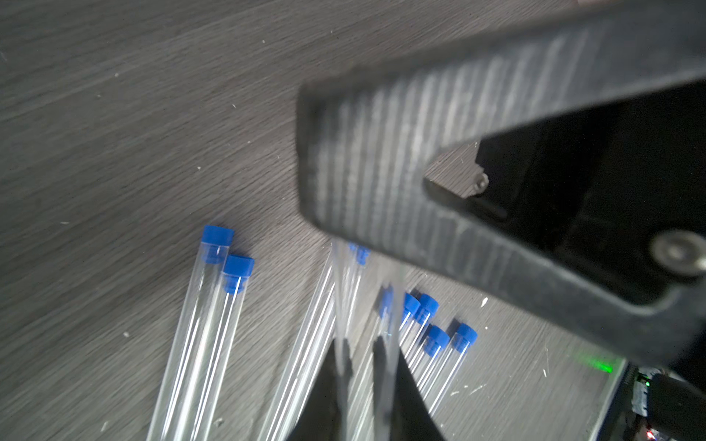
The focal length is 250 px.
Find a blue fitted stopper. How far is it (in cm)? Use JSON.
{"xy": [437, 337], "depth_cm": 20.0}
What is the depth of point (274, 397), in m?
0.160
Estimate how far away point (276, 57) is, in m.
0.176
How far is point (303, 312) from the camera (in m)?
0.171
